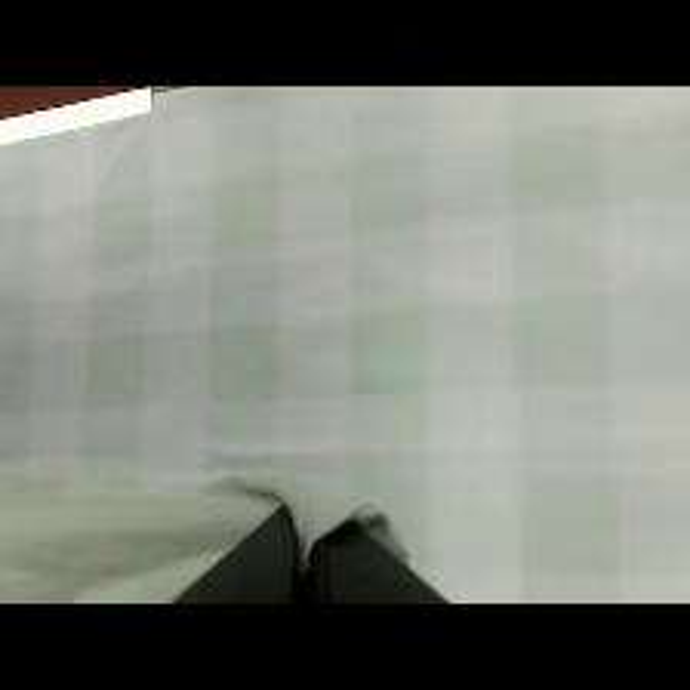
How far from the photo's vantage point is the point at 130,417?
15.32 inches

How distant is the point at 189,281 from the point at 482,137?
6.52 inches

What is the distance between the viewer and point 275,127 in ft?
1.217

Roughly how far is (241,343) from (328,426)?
0.065 meters

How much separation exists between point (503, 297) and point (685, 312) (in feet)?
0.242

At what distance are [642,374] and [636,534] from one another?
6.8 cm

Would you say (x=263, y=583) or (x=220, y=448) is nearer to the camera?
(x=263, y=583)

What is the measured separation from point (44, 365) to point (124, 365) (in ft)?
0.181

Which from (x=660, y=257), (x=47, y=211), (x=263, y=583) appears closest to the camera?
(x=263, y=583)

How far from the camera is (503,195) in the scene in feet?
1.074

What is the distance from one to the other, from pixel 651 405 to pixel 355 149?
18.4 centimetres

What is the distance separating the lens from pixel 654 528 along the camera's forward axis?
29.5cm

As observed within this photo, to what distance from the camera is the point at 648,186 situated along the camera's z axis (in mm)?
307

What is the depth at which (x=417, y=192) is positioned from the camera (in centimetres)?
34.2

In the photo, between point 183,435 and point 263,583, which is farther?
point 183,435

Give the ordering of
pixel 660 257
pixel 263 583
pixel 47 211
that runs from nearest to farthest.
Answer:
pixel 263 583, pixel 660 257, pixel 47 211

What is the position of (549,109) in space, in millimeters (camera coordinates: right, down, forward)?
(114, -125, 323)

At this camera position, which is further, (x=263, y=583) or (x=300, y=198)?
(x=300, y=198)

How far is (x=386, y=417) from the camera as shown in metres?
0.339

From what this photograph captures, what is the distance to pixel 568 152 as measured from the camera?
319 millimetres

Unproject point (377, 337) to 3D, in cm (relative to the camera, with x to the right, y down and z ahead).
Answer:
(3.8, -2.2, 34.3)

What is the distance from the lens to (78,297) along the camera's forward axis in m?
0.408

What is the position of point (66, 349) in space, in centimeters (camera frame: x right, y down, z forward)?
(-13.5, -2.0, 40.8)
